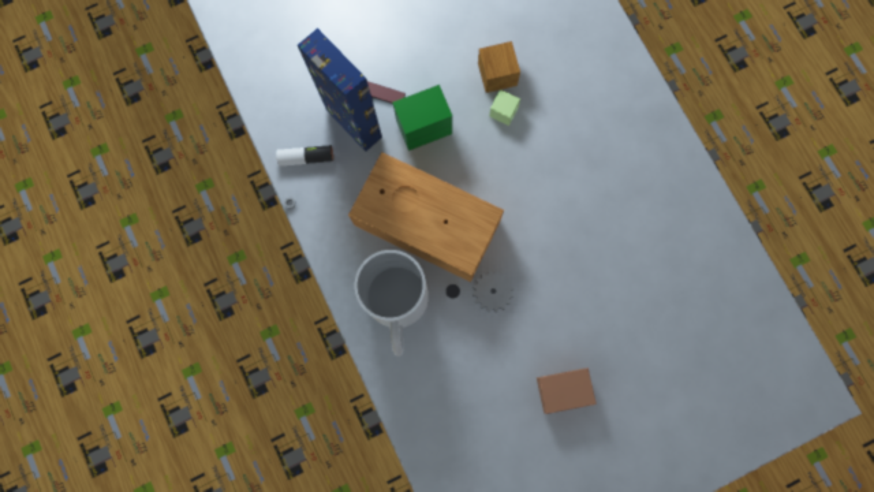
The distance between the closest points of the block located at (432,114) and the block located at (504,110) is 5.3 cm.
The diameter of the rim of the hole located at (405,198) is 3.3 cm.
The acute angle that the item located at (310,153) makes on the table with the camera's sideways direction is 5°.
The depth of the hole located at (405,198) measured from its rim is 0.4 cm.
